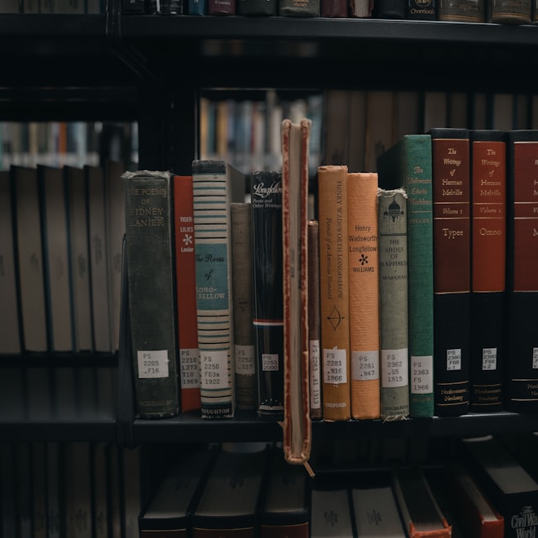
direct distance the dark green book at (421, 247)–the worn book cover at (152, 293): 224 millimetres.
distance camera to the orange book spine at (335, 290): 456 millimetres.
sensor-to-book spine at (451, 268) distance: 470 millimetres.
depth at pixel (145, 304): 464 millimetres.
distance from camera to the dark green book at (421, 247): 465 millimetres.
